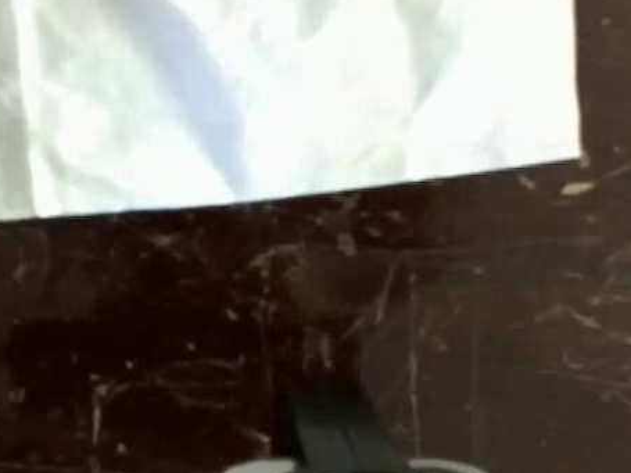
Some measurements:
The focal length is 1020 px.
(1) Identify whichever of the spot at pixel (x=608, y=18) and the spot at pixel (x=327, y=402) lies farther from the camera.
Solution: The spot at pixel (x=608, y=18).
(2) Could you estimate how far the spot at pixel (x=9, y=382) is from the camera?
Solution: 18.5 cm.
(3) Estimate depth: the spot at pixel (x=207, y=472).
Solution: 19.4 cm.
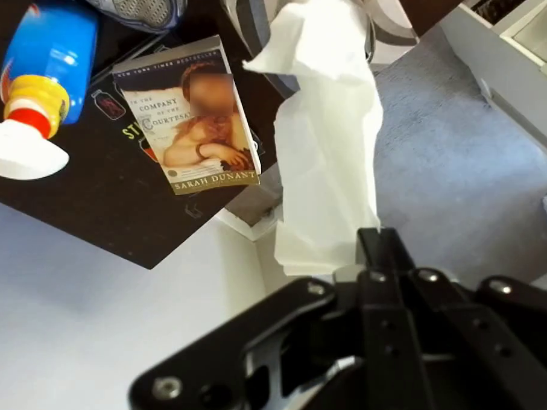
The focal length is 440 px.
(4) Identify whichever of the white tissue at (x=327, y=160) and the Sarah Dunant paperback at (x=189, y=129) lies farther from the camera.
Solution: The Sarah Dunant paperback.
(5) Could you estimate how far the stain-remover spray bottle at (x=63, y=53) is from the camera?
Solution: 44.5 cm.
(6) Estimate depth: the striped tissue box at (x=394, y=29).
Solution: 33.2 cm.
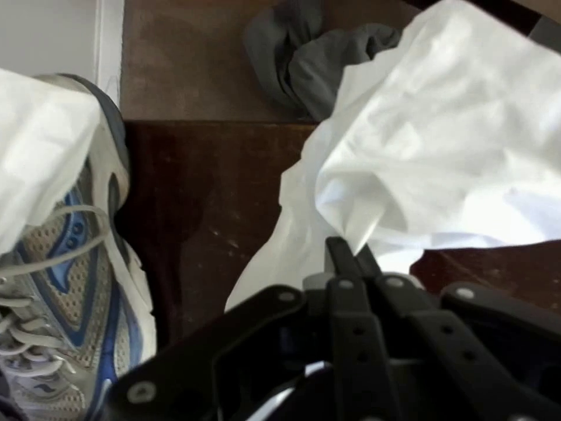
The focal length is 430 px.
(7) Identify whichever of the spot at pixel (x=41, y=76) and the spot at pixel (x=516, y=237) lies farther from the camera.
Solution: The spot at pixel (x=41, y=76).
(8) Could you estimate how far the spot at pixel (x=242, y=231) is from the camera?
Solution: 28.6 cm.
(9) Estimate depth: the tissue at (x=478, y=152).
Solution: 15.9 cm.
